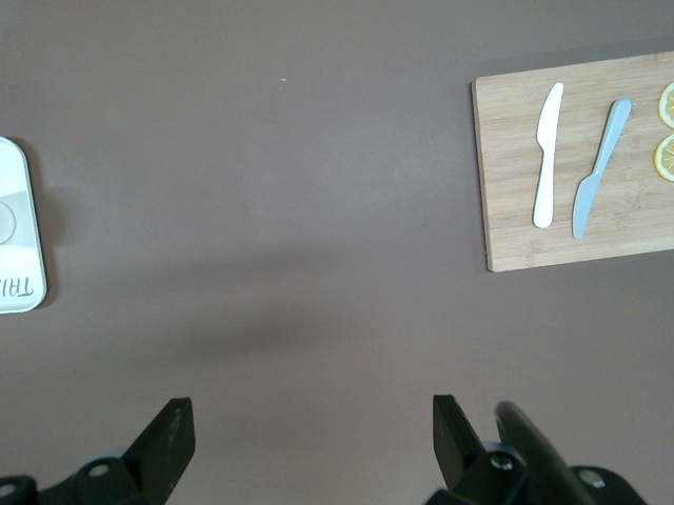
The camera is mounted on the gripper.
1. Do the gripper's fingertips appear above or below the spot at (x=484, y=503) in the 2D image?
In the 2D image, the gripper's fingertips are above the spot at (x=484, y=503).
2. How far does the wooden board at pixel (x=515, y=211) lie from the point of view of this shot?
Roughly 50.3 cm.
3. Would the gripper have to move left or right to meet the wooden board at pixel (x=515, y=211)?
It's right for the wooden board at pixel (x=515, y=211).
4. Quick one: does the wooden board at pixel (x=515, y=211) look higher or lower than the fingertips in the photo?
In the photo, the wooden board at pixel (x=515, y=211) appears higher than the fingertips.
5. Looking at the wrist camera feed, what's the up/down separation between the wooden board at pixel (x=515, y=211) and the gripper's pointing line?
Jog 7.2 cm up.
